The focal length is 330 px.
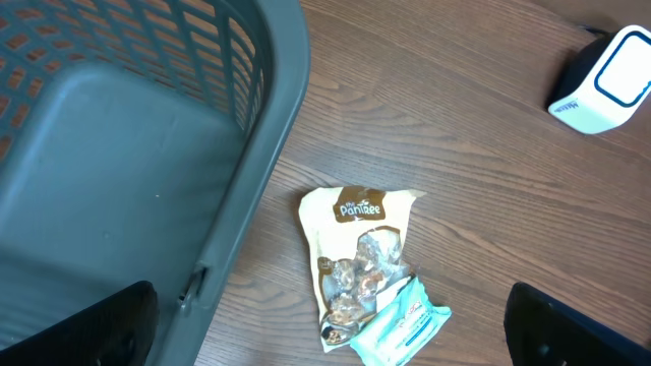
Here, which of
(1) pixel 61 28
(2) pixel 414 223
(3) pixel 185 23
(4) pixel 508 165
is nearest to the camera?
(3) pixel 185 23

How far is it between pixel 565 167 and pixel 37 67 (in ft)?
2.27

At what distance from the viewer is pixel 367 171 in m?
0.45

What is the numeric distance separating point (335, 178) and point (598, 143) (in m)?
0.43

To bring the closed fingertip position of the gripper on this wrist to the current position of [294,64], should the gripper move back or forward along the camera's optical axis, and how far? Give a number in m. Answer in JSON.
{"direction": "forward", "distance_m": 0.064}

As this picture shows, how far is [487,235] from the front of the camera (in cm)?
47.5

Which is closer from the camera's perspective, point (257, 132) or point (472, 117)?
point (257, 132)

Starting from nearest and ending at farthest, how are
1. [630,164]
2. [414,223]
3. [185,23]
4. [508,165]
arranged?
[185,23] → [414,223] → [508,165] → [630,164]

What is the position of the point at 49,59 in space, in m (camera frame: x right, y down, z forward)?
(-0.289, -0.130, 0.340)

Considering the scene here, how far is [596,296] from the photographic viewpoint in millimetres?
499

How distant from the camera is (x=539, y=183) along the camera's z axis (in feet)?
1.62

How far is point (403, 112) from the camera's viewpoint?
0.47 metres

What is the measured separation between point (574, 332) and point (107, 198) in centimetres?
43.4

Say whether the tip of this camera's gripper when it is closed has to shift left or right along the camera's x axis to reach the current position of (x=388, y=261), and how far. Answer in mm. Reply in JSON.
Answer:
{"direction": "right", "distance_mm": 79}

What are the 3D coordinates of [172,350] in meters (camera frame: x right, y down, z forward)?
(-0.069, 0.074, 0.146)

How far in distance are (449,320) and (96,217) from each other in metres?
0.47

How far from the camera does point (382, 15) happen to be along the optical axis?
469 millimetres

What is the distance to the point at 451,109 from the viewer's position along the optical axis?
478 millimetres

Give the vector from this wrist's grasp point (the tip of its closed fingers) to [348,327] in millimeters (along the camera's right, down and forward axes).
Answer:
(27, 147, 319)

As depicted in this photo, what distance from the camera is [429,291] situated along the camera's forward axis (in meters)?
0.46

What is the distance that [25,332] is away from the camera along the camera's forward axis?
1.140ft

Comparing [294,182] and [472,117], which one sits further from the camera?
[472,117]

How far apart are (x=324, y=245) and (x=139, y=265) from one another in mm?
215

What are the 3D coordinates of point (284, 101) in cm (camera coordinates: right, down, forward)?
(-2.1, -4.0, 15.8)

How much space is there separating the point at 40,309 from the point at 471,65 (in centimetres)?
62.5

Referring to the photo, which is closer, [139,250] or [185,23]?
[185,23]

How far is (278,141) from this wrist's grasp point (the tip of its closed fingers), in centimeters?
8.5
